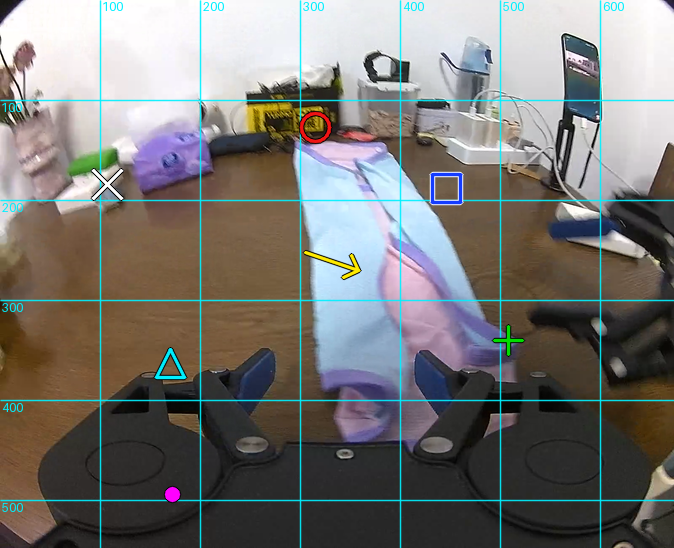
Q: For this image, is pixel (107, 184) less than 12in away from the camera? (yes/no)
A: No
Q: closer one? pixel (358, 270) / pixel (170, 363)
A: pixel (170, 363)
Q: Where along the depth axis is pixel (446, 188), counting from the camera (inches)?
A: 16.9
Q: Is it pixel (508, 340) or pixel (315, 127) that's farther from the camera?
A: pixel (315, 127)
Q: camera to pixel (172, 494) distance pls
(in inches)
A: 1.5
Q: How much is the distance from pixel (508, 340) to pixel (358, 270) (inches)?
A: 5.3
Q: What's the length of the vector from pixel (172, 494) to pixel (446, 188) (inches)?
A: 18.0
